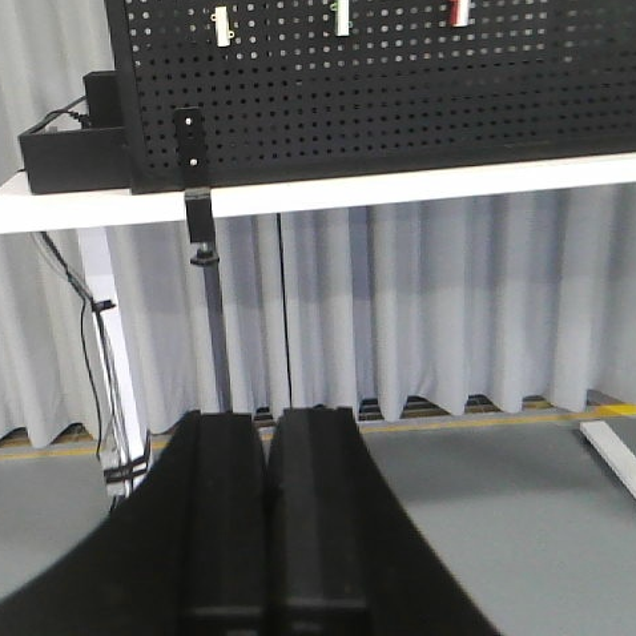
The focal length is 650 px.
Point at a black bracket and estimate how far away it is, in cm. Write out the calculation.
Position in the image: (188, 117)
Edge pixels: (187, 108), (205, 266)
Size in pixels = √((205 - 187)² + (266 - 108)²) = 159 px
Real size ≈ 18.2 cm
Distance = focal length · real size / size in pixels = 650 · 18.2 / 159 = 74.4 cm
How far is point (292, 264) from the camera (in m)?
1.53
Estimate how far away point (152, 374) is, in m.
1.67
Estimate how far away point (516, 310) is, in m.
1.62
